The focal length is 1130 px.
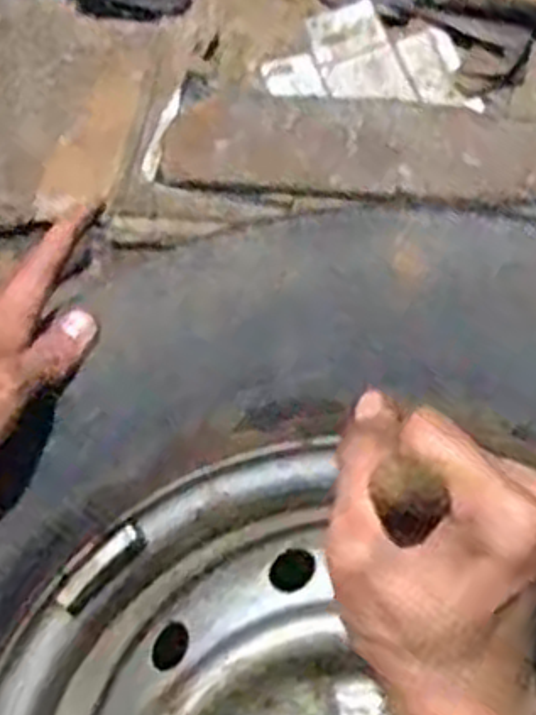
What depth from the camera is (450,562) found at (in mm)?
355

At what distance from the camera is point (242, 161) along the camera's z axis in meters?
0.86

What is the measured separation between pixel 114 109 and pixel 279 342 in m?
0.51

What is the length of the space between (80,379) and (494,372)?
0.585ft

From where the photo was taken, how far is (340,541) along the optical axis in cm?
36.2

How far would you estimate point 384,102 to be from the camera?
892mm

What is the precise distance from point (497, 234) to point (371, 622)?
0.593ft

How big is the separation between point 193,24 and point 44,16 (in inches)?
5.35

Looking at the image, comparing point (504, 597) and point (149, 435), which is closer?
point (504, 597)

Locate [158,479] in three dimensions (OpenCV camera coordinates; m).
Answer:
(-0.047, 0.052, 0.490)

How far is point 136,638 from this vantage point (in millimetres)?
536

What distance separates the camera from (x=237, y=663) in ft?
1.61

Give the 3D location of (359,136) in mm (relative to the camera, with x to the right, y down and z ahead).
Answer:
(72, -175, 874)

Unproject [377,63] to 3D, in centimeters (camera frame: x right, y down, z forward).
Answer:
(9.3, -24.8, 92.9)

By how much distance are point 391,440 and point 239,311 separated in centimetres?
12.6

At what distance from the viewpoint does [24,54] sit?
38.20 inches

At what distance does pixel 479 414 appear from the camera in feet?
1.51

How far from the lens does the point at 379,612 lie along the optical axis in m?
0.36

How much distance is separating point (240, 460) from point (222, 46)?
556 millimetres

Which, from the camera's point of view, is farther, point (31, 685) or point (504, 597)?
point (31, 685)

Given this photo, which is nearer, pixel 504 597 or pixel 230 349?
pixel 504 597
